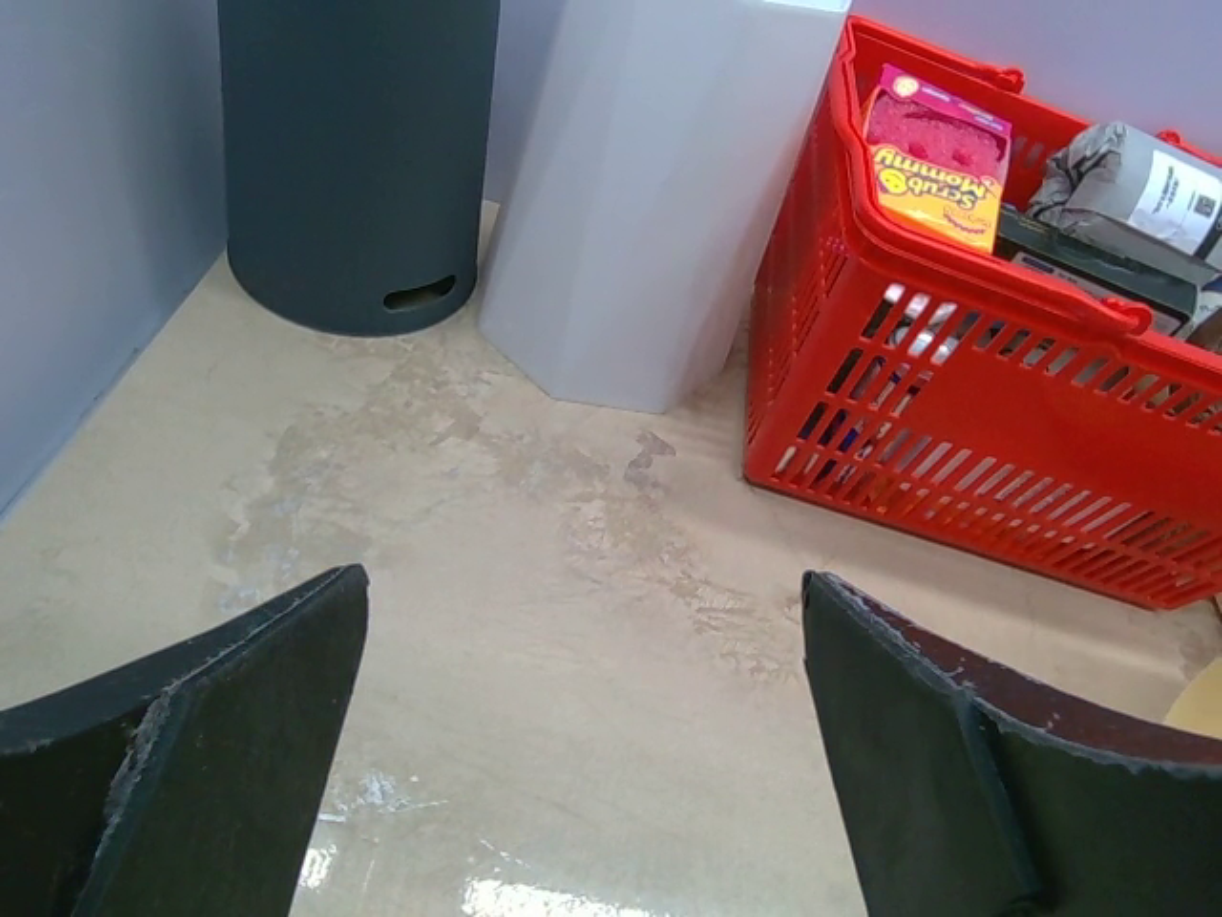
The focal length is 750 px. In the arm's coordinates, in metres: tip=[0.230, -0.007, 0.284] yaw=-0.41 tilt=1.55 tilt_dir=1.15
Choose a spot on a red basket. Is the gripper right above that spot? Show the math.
Red basket: pixel (1045, 440)
Where the gripper would land: (452, 879)
Gap right in the image ~ 0.322 m
Gap up in the image ~ 0.233 m
Image right, in the arm's axes = (cos(yaw), sin(yaw)) = (cos(-0.41), sin(-0.41)) = (0.917, -0.399)
Image up, in the arm's axes = (-sin(yaw), cos(yaw)) = (0.399, 0.917)
Move = gap right * image right + gap up * image up = 0.322 * (0.917, -0.399) + 0.233 * (0.399, 0.917) = (0.388, 0.085) m
Goal = tip + move = (0.230, -0.007) + (0.388, 0.085) = (0.618, 0.078) m
Distance to move = sqrt(0.388**2 + 0.085**2) = 0.397 m
Lined up (within 0.02 m)? 0.397 >= 0.02, so no
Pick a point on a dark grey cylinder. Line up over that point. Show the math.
Dark grey cylinder: pixel (358, 100)
Where the gripper would land: (452, 879)
Gap right in the image ~ -0.121 m
Gap up in the image ~ 0.359 m
Image right, in the arm's axes = (cos(yaw), sin(yaw)) = (cos(-0.41), sin(-0.41)) = (0.917, -0.399)
Image up, in the arm's axes = (-sin(yaw), cos(yaw)) = (0.399, 0.917)
Move = gap right * image right + gap up * image up = -0.121 * (0.917, -0.399) + 0.359 * (0.399, 0.917) = (0.032, 0.377) m
Goal = tip + move = (0.230, -0.007) + (0.032, 0.377) = (0.262, 0.370) m
Distance to move = sqrt(0.032**2 + 0.377**2) = 0.378 m
Lined up to begin with (within 0.02 m)? 0.378 >= 0.02, so no
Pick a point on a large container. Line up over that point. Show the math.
Large container: pixel (676, 104)
Where the gripper would land: (452, 879)
Gap right in the image ~ 0.053 m
Gap up in the image ~ 0.342 m
Image right, in the arm's axes = (cos(yaw), sin(yaw)) = (cos(-0.41), sin(-0.41)) = (0.917, -0.399)
Image up, in the arm's axes = (-sin(yaw), cos(yaw)) = (0.399, 0.917)
Move = gap right * image right + gap up * image up = 0.053 * (0.917, -0.399) + 0.342 * (0.399, 0.917) = (0.185, 0.292) m
Goal = tip + move = (0.230, -0.007) + (0.185, 0.292) = (0.415, 0.285) m
Distance to move = sqrt(0.185**2 + 0.292**2) = 0.346 m
Lined up to begin with (within 0.02 m)? 0.346 >= 0.02, so no
